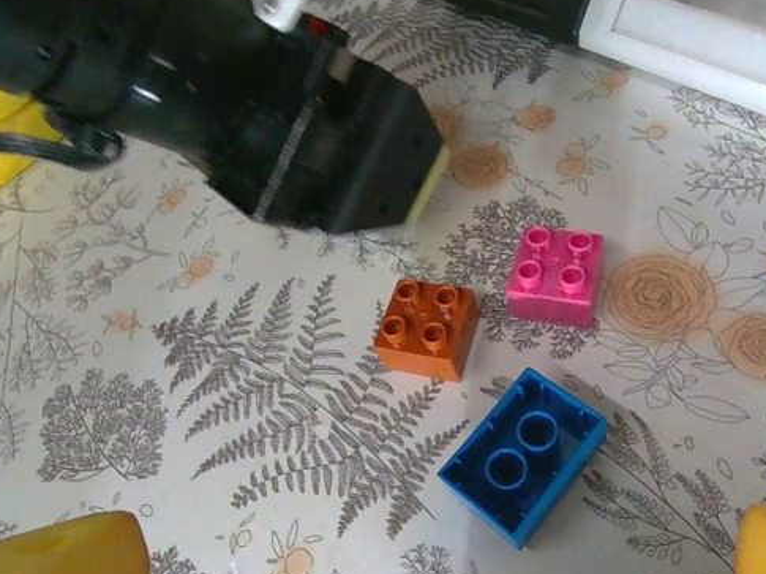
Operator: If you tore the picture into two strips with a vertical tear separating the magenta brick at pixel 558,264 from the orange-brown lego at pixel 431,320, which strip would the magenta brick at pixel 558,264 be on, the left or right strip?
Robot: right
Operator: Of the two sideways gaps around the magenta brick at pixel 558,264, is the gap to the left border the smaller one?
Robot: no
